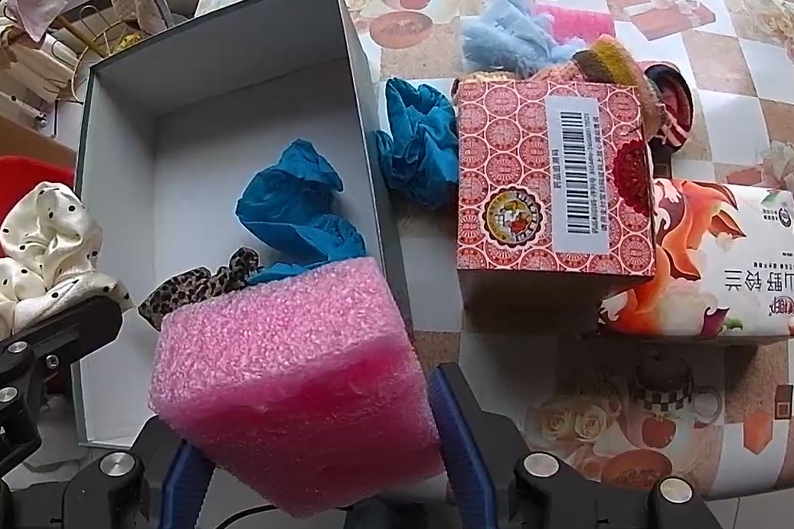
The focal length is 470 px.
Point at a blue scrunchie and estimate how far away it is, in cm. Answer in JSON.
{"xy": [295, 211], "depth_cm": 32.5}
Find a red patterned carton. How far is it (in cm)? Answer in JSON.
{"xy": [555, 181], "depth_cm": 15.7}
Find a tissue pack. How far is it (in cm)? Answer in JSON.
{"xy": [716, 265], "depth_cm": 19.8}
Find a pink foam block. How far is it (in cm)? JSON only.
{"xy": [295, 380], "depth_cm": 7.7}
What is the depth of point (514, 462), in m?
0.077
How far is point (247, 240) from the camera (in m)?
0.355
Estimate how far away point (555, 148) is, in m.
0.159
